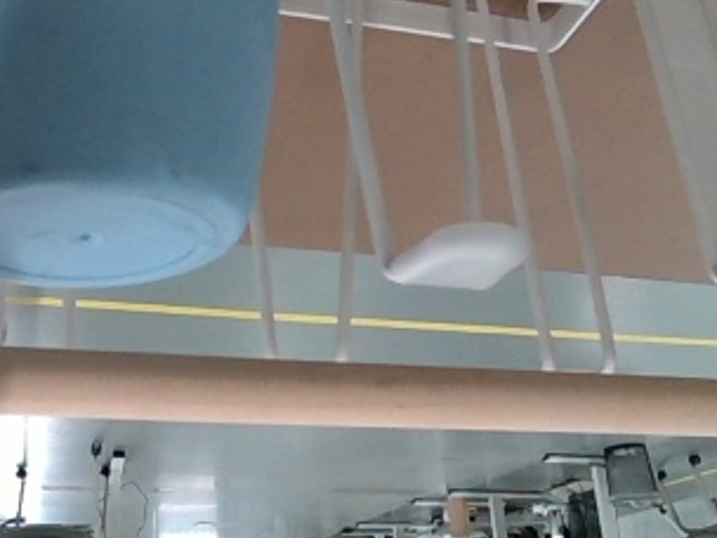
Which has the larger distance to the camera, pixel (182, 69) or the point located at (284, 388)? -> the point located at (284, 388)
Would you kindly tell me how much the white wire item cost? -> I'm sorry, but its price can't be told from the photo.
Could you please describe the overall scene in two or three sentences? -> A smooth blue, cup-like item is in the upper left, close to a white wire rack with several thin bars. A tan, wood-coloured strip runs across the view, and there is a yellow line on a grey-green surface. Desks and office-style furniture can be seen in the background.
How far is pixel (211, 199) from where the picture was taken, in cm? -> around 14.2cm
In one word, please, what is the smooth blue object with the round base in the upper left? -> Cup
